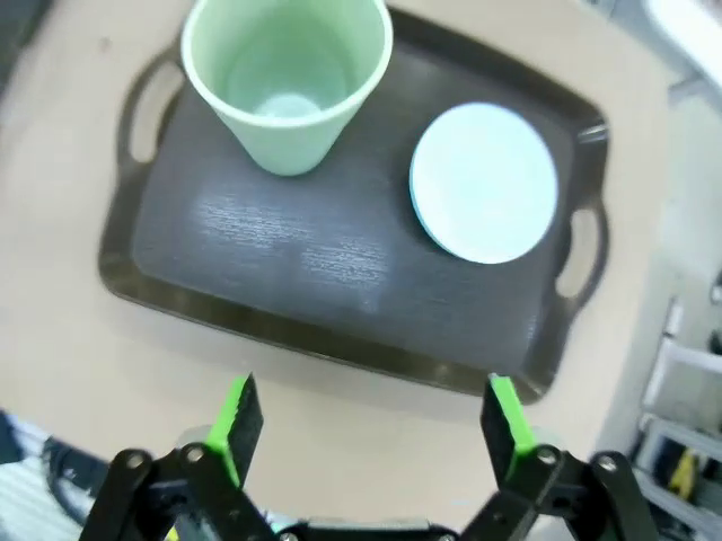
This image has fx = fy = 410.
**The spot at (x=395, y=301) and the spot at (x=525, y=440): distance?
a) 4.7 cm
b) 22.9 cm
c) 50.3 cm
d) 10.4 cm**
b

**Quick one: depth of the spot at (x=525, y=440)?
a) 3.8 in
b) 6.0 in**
a

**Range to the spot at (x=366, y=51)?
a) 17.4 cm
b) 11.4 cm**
a

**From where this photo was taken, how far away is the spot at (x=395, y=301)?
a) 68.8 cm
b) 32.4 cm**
b

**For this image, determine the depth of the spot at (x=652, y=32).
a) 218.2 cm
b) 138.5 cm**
b

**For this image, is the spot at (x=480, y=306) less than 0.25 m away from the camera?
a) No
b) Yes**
a

